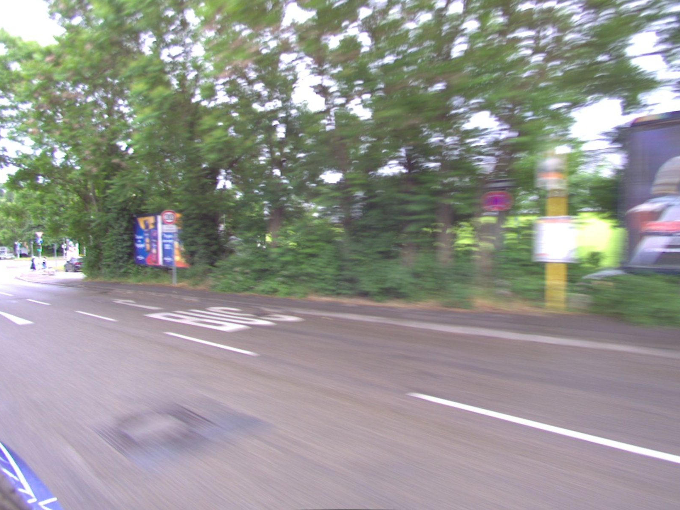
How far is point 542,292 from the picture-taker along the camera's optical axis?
8.78 metres

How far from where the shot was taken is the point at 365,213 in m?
11.7

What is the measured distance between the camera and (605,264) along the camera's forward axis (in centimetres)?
837

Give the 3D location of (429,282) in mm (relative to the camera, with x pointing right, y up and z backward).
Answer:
(2077, -625, -9774)

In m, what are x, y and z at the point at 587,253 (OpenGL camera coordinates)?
(5.05, 0.03, -8.54)

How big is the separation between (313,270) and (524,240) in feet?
18.4

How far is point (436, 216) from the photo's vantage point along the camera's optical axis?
9954mm

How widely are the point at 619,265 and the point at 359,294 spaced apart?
236 inches

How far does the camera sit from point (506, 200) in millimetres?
8940

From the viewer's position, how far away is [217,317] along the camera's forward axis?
35.3 feet

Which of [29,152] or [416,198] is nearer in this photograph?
[416,198]

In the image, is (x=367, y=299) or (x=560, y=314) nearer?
(x=560, y=314)

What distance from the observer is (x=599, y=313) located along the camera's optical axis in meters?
7.89

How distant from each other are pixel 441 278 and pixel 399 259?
1381 millimetres

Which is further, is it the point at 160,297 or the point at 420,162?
the point at 160,297

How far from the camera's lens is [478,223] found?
1031 cm

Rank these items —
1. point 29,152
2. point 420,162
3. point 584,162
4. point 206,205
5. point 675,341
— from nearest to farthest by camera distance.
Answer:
point 675,341, point 584,162, point 420,162, point 206,205, point 29,152

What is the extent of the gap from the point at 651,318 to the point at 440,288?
4171mm

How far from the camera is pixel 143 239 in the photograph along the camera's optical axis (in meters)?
23.7

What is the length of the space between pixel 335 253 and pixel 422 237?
2.67 m

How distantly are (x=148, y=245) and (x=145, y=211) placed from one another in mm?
3549

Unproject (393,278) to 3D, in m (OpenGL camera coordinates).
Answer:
(1.28, -0.54, -10.04)

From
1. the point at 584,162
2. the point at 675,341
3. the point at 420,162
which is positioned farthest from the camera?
the point at 420,162
